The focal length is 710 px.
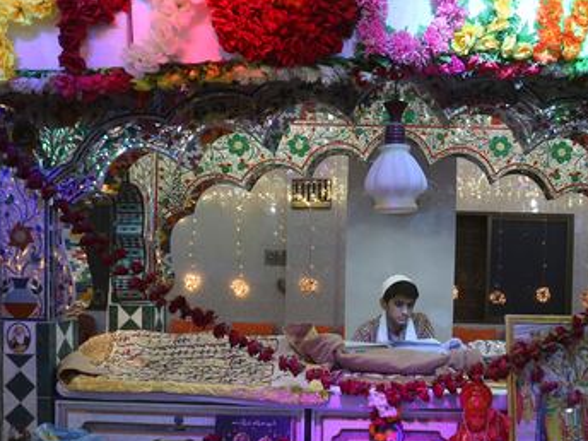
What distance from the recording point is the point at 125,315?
7.41 metres

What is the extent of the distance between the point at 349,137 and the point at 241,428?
405 cm

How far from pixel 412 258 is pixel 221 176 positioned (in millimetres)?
2158

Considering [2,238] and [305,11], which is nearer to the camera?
[305,11]

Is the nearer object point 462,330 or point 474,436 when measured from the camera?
point 474,436

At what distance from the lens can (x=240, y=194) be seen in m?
10.4

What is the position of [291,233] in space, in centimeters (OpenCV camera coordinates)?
(0, 20, 1012)

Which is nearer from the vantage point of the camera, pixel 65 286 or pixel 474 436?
pixel 474 436

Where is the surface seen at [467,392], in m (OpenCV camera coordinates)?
(0.89, 0.88, 3.48)

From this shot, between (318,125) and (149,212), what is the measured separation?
188cm

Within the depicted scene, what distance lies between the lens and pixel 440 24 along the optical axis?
3.14 meters

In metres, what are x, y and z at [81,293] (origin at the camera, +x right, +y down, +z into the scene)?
(-1.14, 0.41, 4.07)

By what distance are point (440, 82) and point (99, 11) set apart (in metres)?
1.55

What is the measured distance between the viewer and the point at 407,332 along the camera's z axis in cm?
548

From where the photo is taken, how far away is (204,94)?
3723mm

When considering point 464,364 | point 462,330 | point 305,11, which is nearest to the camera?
point 305,11

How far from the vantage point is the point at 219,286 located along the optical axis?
409 inches

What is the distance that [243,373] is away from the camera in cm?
427

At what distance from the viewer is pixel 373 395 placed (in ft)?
11.6

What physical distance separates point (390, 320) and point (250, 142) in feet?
8.90

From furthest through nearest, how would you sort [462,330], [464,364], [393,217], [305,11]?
[462,330]
[393,217]
[464,364]
[305,11]

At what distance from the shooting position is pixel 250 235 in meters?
10.4

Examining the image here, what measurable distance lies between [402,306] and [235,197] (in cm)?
540
